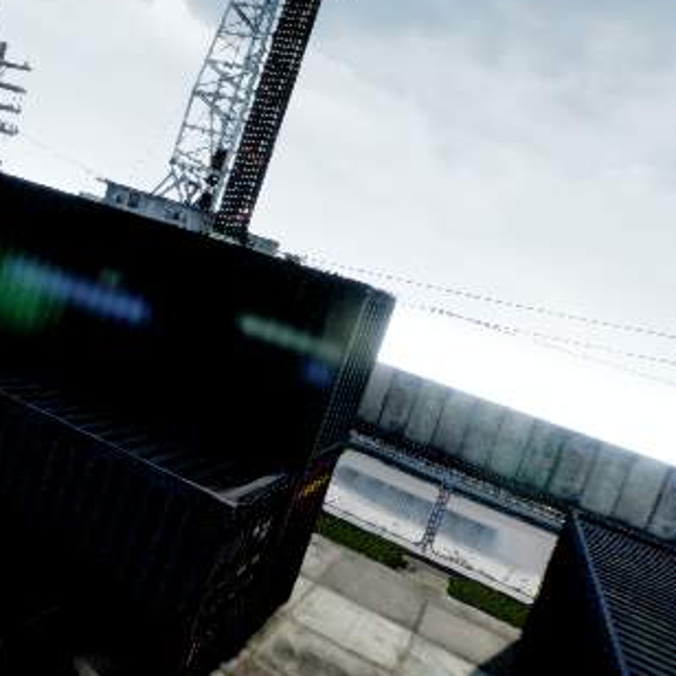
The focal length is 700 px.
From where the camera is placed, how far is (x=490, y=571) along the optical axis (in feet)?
65.8

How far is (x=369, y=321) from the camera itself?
38.1ft

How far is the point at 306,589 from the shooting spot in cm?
1426

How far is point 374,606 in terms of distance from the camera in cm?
1474

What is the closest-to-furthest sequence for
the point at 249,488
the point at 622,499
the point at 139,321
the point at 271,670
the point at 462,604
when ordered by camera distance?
the point at 249,488 < the point at 271,670 < the point at 139,321 < the point at 462,604 < the point at 622,499

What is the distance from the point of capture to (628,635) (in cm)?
944

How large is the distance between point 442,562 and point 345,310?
35.6ft

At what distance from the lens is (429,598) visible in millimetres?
16409

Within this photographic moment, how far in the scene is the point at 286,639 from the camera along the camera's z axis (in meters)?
12.0

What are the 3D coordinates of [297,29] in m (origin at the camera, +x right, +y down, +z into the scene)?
(-2.92, -20.68, 46.82)

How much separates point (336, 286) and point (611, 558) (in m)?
6.85

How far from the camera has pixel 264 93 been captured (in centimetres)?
4866

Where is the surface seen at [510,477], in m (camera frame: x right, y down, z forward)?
(6.94, 5.86, 31.99)

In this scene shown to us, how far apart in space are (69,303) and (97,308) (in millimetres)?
615

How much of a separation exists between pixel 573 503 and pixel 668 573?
18290 millimetres

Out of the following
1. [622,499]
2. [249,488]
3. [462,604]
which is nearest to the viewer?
[249,488]

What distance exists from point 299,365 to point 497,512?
19682mm

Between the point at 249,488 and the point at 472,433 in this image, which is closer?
the point at 249,488

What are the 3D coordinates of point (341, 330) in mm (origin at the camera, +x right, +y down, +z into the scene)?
(-22, -125, 10712)

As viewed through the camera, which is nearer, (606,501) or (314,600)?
(314,600)

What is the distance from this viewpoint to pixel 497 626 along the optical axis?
53.6 feet

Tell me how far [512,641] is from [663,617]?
18.6ft

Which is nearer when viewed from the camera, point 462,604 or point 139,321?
point 139,321
